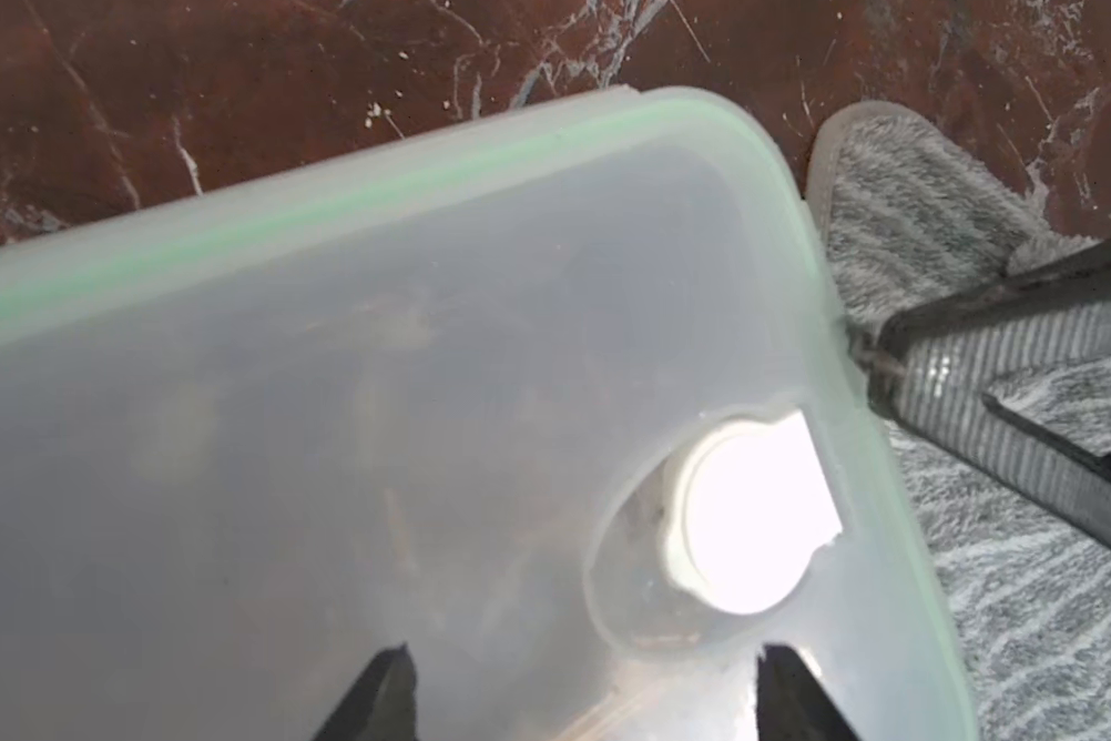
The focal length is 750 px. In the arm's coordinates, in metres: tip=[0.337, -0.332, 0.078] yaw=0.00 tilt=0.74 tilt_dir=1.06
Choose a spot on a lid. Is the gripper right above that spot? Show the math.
Lid: at (214, 467)
Where the gripper would land: (429, 557)
Gap right in the picture ≈ -0.046 m
Gap up in the picture ≈ 0.021 m
Picture right, in the arm's axes = (cos(yaw), sin(yaw)) = (cos(0.00), sin(0.00)) = (1.000, 0.000)
Picture up, in the arm's axes = (-sin(yaw), cos(yaw)) = (0.000, 1.000)
Move = gap right × picture right + gap up × picture up = -0.046 × (1.000, 0.000) + 0.021 × (0.000, 1.000) = (-0.046, 0.021) m
Target = tip + move = (0.337, -0.332) + (-0.046, 0.021) = (0.291, -0.311) m
Length of the move = √((-0.046)² + 0.021²) = 0.051 m
Lined up (within 0.02 m)? 0.051 ≥ 0.02, so no
